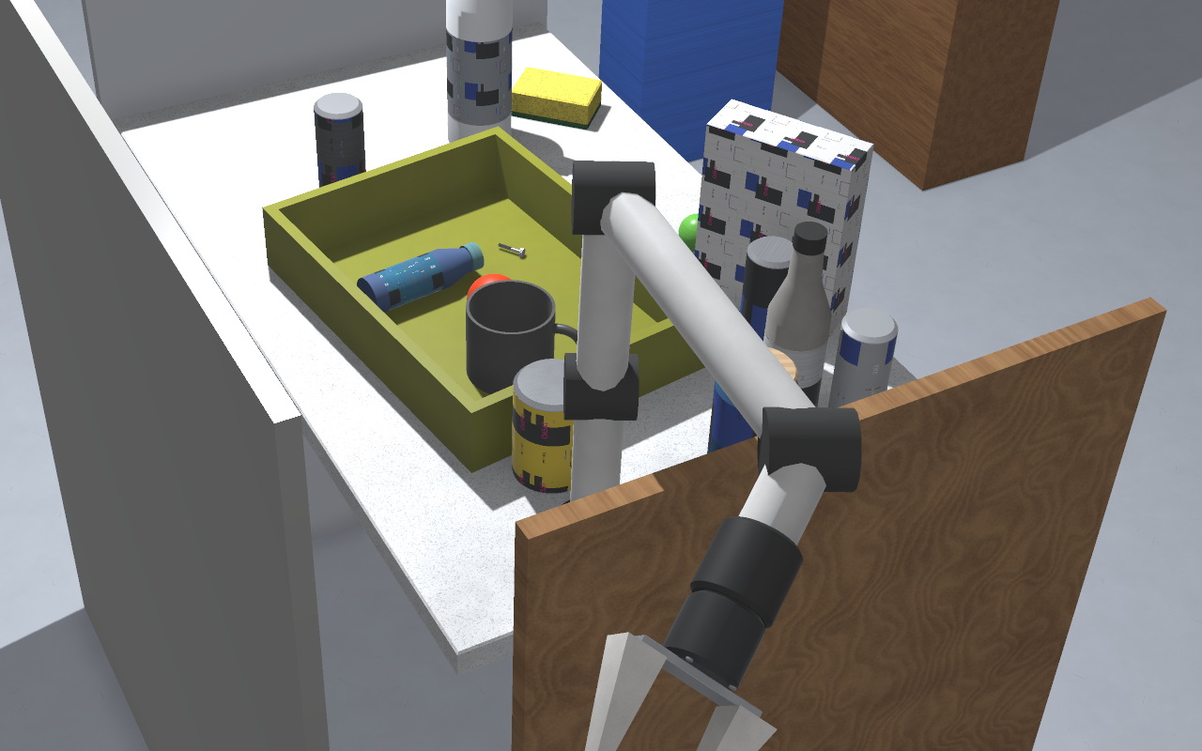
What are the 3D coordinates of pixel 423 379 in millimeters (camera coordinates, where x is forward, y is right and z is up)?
(1703, -170, -4)

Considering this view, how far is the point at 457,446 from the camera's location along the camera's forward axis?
1.693 metres

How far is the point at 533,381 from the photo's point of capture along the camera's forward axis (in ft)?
5.332

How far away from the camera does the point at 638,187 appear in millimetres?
1324

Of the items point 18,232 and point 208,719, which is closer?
point 208,719

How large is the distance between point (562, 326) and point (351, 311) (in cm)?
21.5

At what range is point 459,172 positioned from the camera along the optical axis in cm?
201.2

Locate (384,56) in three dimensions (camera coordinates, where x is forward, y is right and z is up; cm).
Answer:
(228.5, -27.7, 40.8)

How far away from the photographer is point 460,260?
189.1 cm

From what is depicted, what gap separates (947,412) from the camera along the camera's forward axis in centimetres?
141.7

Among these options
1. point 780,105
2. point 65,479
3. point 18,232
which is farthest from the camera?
point 780,105

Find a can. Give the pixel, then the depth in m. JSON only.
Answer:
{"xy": [863, 356], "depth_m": 1.668}

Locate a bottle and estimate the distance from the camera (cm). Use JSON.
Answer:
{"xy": [420, 276], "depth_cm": 186.2}

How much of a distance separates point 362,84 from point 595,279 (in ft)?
3.085

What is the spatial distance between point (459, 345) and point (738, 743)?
0.800 meters

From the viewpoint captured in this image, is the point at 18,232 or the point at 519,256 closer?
the point at 519,256

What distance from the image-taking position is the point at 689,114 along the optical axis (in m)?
3.523

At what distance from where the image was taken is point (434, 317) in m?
1.866

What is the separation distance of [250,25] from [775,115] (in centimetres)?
71.8
